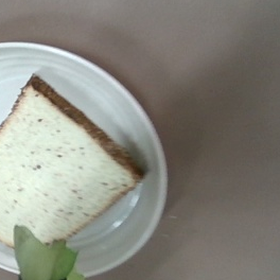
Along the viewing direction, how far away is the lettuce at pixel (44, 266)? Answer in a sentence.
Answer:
Relative to the camera, the lettuce at pixel (44, 266) sits at a depth of 13.4 centimetres.
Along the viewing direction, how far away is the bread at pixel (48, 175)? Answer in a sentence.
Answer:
Relative to the camera, the bread at pixel (48, 175) sits at a depth of 30.8 centimetres.
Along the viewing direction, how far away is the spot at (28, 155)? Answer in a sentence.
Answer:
Relative to the camera, the spot at (28, 155) sits at a depth of 30.2 centimetres.
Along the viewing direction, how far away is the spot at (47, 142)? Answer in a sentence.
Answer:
Relative to the camera, the spot at (47, 142) sits at a depth of 29.6 centimetres.
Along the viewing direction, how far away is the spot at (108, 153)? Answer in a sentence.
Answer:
Relative to the camera, the spot at (108, 153) sits at a depth of 29.6 centimetres.
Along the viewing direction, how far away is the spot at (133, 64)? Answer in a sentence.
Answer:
Relative to the camera, the spot at (133, 64) sits at a depth of 28.4 centimetres.
